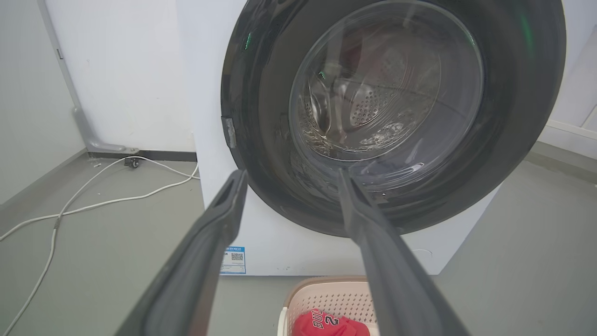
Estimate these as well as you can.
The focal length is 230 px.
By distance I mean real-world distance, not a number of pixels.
Going straight from pixel (322, 218) to pixel (327, 285) covers 14.7 cm.
Judging by eye, pixel (291, 197) is 41.6 cm from the camera.
The distance between the camera and pixel (327, 285) comes out to 46.7 cm.
Of pixel (376, 47) and pixel (96, 67), nearest the camera position is pixel (376, 47).
